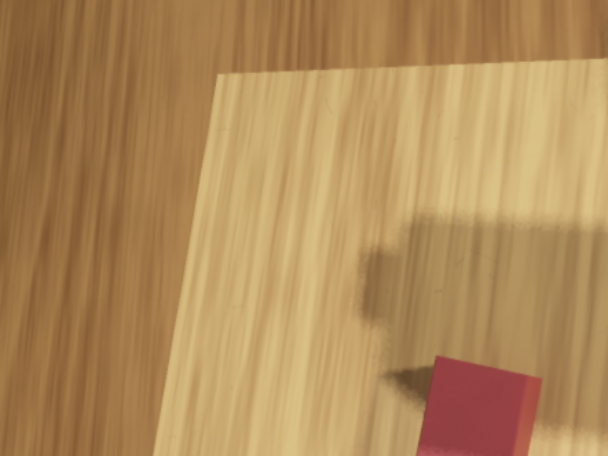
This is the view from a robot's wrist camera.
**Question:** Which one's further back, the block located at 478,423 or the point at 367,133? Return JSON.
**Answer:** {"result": "point at 367,133"}

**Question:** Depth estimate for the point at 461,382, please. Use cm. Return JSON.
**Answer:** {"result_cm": 27.2}

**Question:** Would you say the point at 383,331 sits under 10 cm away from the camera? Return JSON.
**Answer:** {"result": false}

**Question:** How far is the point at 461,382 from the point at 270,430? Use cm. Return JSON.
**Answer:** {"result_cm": 11.6}

